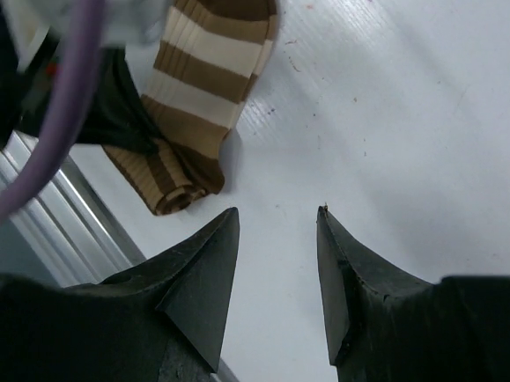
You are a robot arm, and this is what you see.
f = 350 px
Estimate the straight-line distance from the gripper tips to the brown-and-tan striped sock near column 222, row 24.
Answer:
17.9 centimeters
